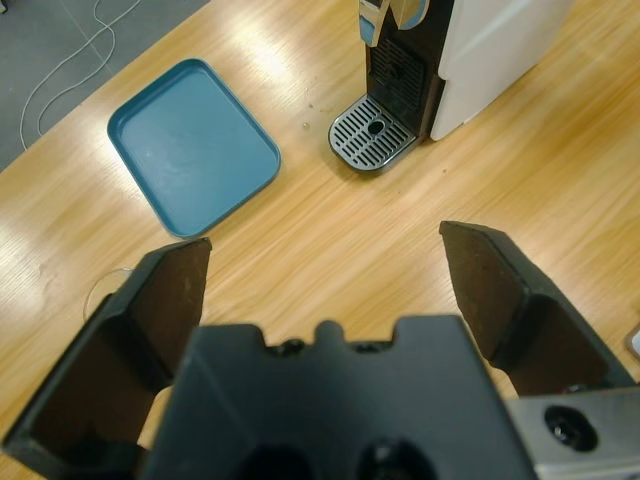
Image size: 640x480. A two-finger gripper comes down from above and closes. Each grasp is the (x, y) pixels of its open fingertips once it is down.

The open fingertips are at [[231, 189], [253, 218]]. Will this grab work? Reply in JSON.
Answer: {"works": true}

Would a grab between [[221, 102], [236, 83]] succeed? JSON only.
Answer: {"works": true}

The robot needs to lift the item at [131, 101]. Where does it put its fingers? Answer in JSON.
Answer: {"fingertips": [[233, 113], [249, 100]]}

